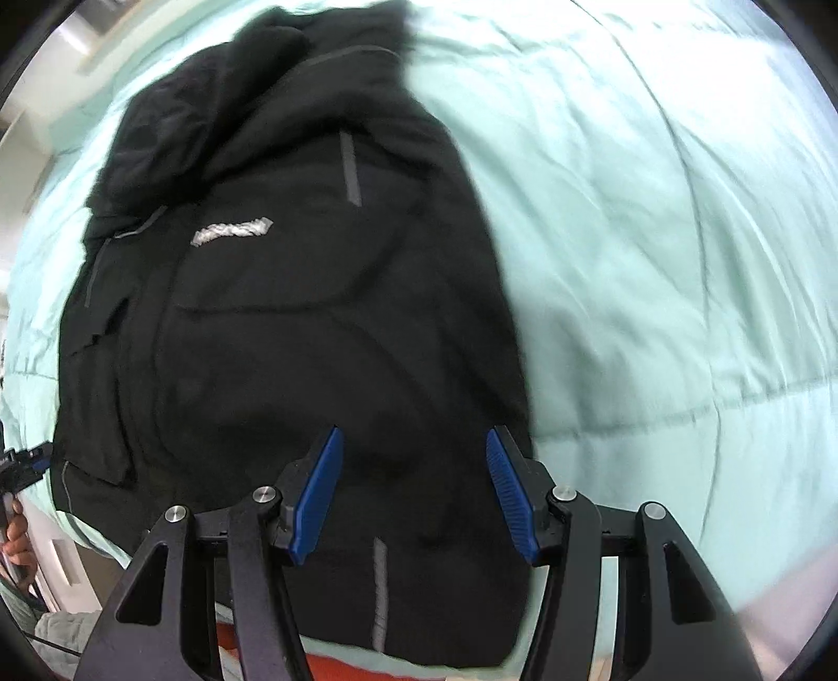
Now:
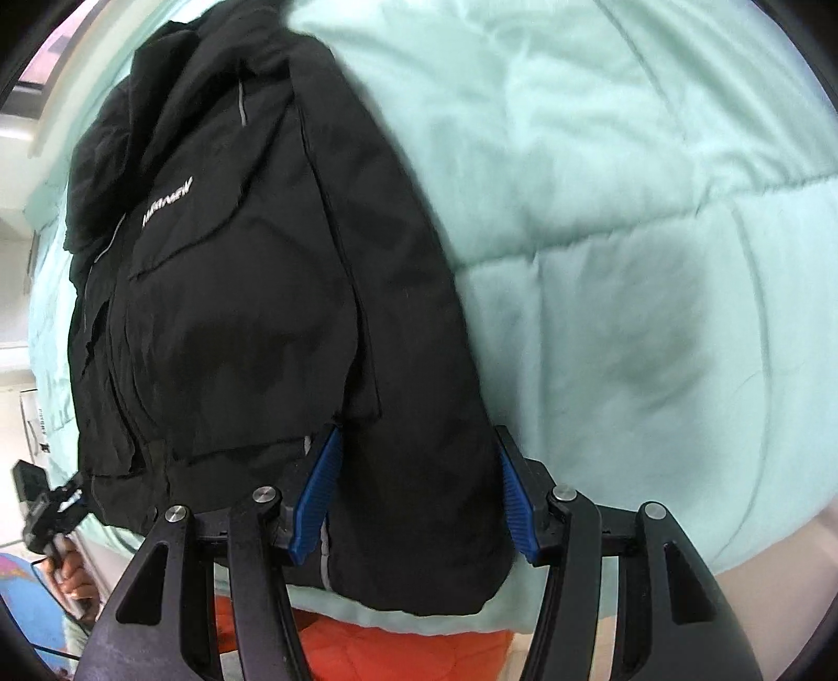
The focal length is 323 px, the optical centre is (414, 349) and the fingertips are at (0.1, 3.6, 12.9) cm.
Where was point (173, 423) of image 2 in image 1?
[201, 473]
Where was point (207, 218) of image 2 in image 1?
[292, 289]
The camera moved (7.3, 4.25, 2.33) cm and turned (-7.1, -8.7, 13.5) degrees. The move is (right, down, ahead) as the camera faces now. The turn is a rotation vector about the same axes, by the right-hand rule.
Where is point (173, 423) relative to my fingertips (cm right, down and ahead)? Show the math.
In image 1: (201, 473)
Lens distortion: too large to triangulate
Depth by eye ≈ 16.3 cm
Right of the camera ≈ -15.8 cm
Down from the camera ≈ 4.8 cm
From the fingertips = (right, down, depth) - fingertips = (-15.8, 4.8, 16.3) - (0.1, 3.6, 12.9) = (-15.9, 1.2, 3.4) cm
If I closed now, would that point be between the fingertips? no
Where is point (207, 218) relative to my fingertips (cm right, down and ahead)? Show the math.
In image 1: (292, 289)
Lens distortion: too large to triangulate
Depth by eye ≈ 15.3 cm
Right of the camera ≈ -12.5 cm
Down from the camera ≈ -7.9 cm
From the fingertips = (right, down, depth) - fingertips = (-12.5, -7.9, 15.3) - (0.1, 3.6, 12.9) = (-12.6, -11.5, 2.4) cm
If I closed now, would that point be between the fingertips? no
